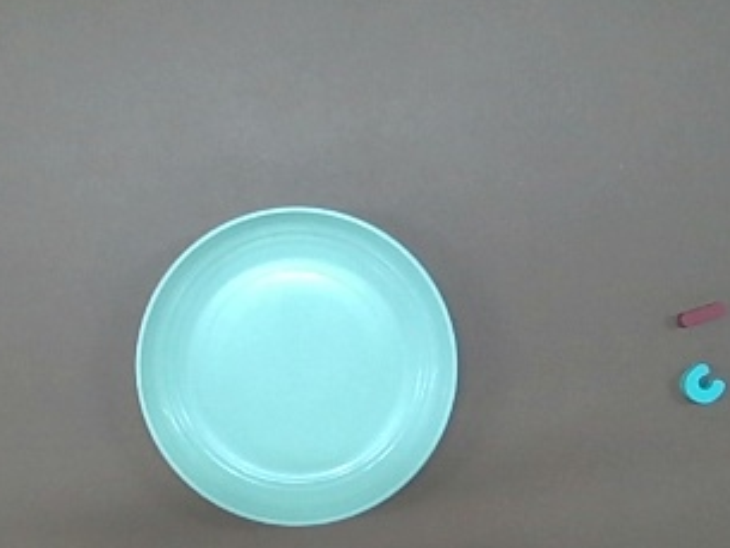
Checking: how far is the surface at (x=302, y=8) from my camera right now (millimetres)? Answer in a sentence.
I'd say 594 mm.

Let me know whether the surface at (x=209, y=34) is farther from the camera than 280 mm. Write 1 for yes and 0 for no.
1

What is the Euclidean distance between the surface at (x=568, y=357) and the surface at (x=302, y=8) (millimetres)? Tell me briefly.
approx 275 mm

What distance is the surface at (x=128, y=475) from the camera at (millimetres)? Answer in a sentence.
It's about 583 mm away.

